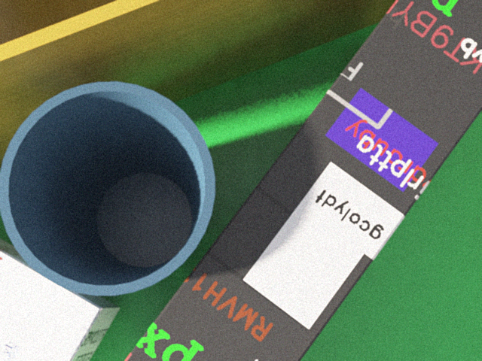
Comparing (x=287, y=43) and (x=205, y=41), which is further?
(x=287, y=43)

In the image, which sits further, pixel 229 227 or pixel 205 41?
pixel 205 41

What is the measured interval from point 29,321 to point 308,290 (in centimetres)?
10.7

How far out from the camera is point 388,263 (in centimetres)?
35.7

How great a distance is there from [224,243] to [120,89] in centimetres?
5.8

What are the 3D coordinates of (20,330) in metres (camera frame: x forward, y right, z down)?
(0.307, -0.080, 0.054)

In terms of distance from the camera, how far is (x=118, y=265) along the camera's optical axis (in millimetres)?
335

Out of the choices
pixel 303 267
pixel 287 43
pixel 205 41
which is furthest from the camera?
pixel 287 43

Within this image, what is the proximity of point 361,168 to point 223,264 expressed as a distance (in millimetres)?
54

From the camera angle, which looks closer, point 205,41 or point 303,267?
point 303,267

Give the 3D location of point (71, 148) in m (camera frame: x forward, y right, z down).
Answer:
(0.294, -0.059, -0.011)

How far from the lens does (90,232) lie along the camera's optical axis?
0.342 m

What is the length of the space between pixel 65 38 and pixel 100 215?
12.1 centimetres

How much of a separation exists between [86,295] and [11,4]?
13.6 cm

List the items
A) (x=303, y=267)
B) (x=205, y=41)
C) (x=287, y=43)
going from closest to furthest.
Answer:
(x=303, y=267)
(x=205, y=41)
(x=287, y=43)

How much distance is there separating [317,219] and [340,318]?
0.319 feet

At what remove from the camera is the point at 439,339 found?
353 mm

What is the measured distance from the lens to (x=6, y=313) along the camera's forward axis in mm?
308

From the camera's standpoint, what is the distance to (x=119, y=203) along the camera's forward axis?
357mm

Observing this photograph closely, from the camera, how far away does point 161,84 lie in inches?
13.14

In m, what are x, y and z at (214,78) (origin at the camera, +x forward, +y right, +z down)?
(0.356, -0.011, -0.043)

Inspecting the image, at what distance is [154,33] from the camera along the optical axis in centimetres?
27.5

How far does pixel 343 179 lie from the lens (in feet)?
0.891
